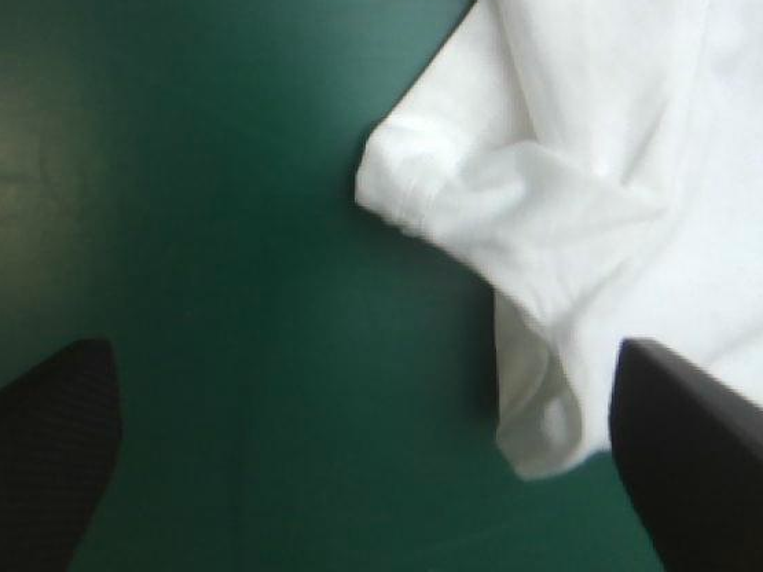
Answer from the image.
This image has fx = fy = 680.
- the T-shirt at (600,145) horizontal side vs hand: right
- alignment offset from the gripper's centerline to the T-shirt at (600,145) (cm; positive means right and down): (5.7, -2.7)
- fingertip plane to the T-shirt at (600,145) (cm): 6.2
